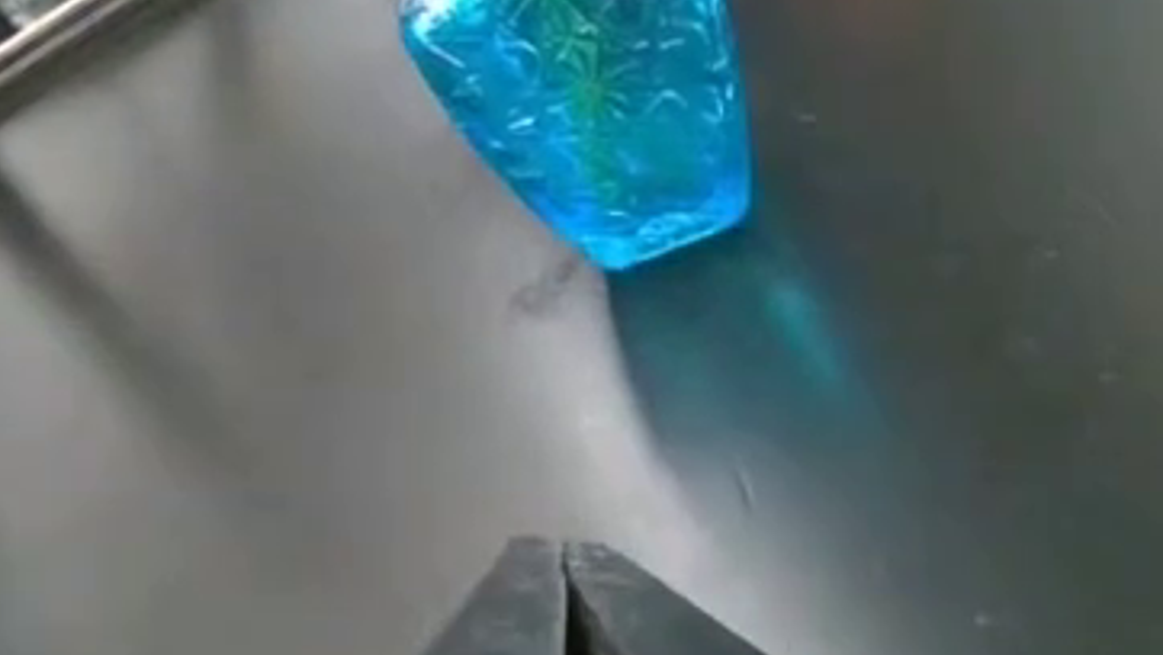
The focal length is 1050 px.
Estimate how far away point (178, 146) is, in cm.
50.7
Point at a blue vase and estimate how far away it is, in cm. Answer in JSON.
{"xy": [567, 30], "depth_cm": 21.9}
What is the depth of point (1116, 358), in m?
0.200
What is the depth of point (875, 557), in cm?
19.6
